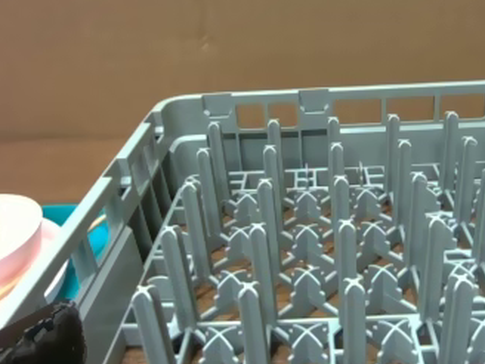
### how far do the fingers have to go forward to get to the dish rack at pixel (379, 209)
Along where the gripper points, the separation between its tips and the dish rack is 11.7 inches.

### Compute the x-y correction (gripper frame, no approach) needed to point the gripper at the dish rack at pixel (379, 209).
In the tool frame, pointing the fingers straight at the dish rack at pixel (379, 209) calls for a shift of 2.3 inches right and 6.1 inches down.

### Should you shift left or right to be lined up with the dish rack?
Relative to the gripper, the dish rack is on the right.

